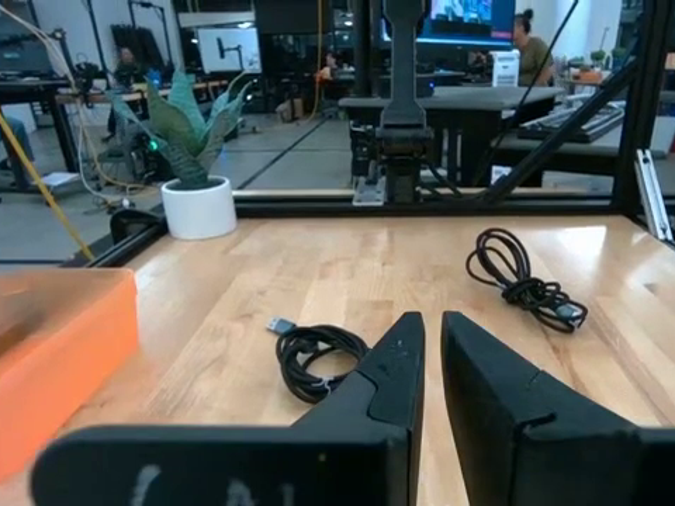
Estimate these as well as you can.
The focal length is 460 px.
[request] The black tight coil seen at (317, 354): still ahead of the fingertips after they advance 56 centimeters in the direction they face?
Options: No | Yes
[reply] No
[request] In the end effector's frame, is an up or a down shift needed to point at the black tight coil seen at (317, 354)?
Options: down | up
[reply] down
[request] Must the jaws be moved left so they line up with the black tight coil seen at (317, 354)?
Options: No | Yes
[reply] Yes
